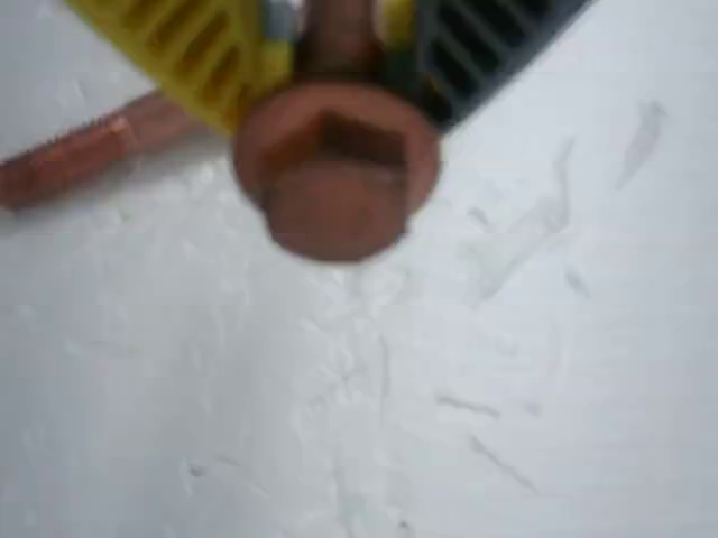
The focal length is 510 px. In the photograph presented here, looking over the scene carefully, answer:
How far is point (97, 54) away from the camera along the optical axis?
0.18 metres

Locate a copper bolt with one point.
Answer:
(337, 168)
